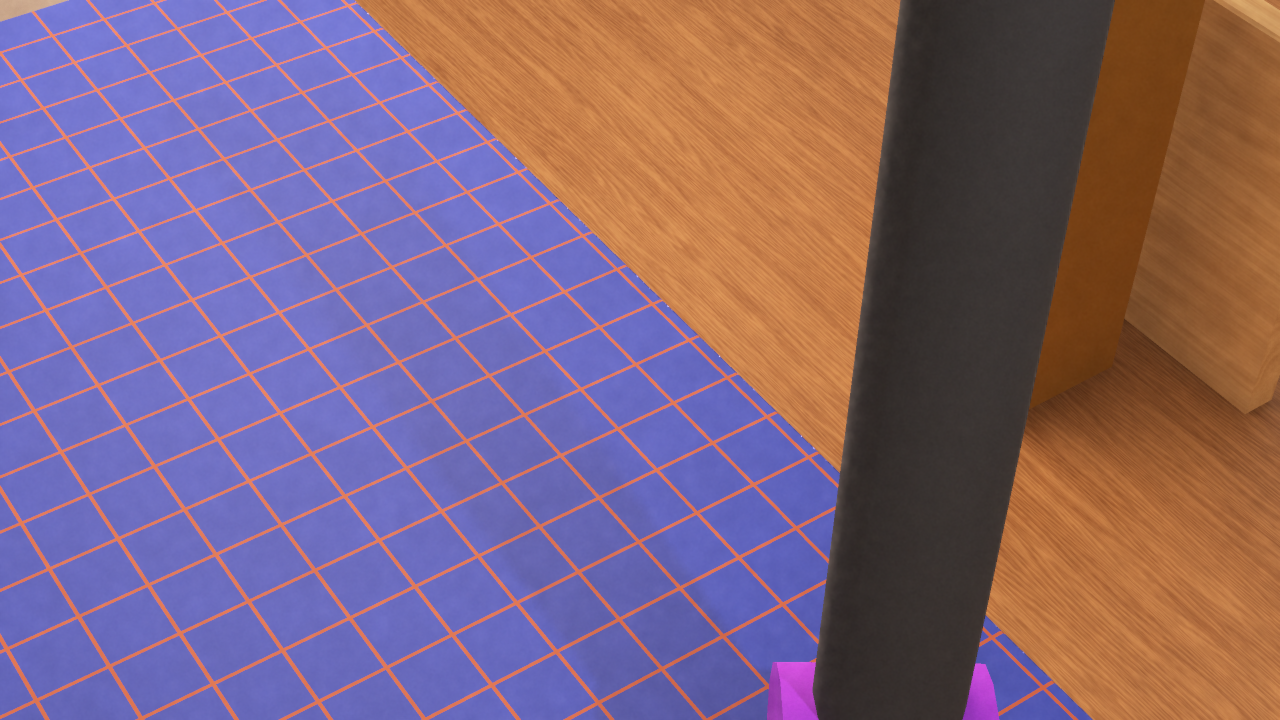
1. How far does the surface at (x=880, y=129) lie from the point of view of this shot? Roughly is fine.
~117 inches
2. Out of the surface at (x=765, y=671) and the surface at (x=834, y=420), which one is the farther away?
The surface at (x=834, y=420)
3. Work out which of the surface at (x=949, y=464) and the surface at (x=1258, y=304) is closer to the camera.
The surface at (x=949, y=464)
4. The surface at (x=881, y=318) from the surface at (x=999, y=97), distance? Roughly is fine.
~4 inches
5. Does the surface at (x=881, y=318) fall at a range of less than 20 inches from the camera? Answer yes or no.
No
